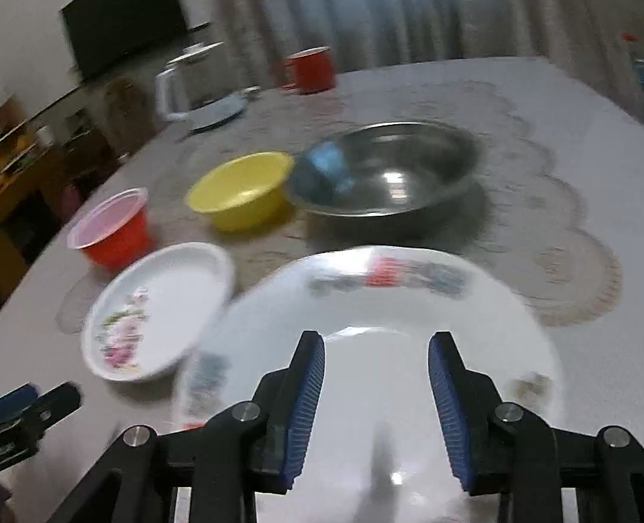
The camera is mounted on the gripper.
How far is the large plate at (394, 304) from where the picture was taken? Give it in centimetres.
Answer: 22.2 centimetres.
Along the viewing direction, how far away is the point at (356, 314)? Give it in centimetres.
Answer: 23.1 centimetres.
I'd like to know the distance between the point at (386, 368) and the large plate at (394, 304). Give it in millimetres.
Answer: 41 millimetres.
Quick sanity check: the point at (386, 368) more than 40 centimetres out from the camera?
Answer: Nope.
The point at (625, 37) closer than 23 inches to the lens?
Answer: Nope.
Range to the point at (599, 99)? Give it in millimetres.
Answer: 432 millimetres.
